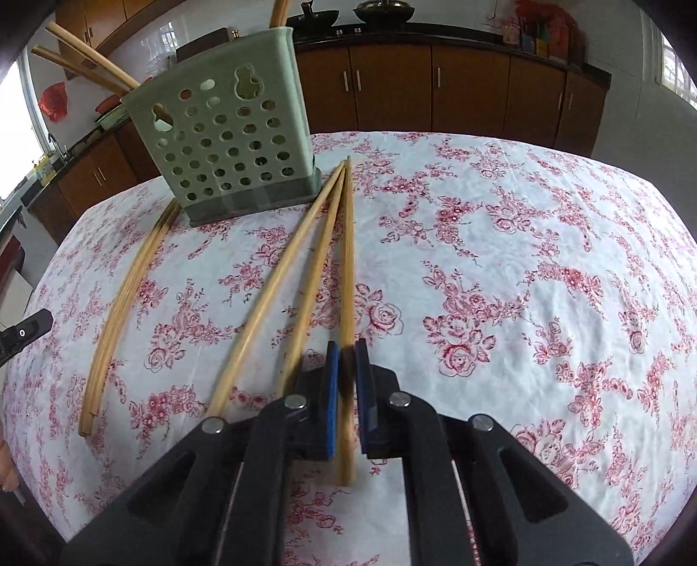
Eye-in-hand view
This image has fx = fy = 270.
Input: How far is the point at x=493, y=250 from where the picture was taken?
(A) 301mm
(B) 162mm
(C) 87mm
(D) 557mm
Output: (B) 162mm
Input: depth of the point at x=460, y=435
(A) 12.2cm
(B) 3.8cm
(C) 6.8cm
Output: (C) 6.8cm
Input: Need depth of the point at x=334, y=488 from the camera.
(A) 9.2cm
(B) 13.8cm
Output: (A) 9.2cm
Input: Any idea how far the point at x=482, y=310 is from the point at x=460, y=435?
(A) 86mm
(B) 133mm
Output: (A) 86mm
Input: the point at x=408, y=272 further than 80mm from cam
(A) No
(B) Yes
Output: (B) Yes
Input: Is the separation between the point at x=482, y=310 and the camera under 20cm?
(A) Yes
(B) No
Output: (A) Yes
